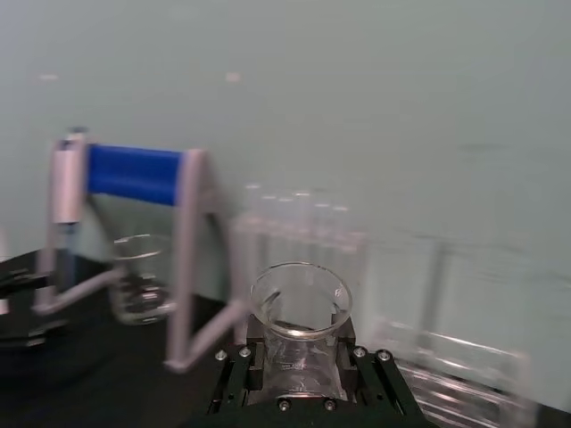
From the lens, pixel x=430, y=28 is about 13.5 inches away.
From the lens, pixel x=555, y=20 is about 11.8 inches away.
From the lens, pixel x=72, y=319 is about 21.7 inches away.
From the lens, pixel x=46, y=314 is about 22.1 inches away.
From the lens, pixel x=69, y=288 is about 24.3 inches away.
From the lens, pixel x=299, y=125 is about 17.4 inches away.
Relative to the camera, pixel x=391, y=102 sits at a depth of 15.0 inches.
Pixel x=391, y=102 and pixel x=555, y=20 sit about 5.8 inches from each other.
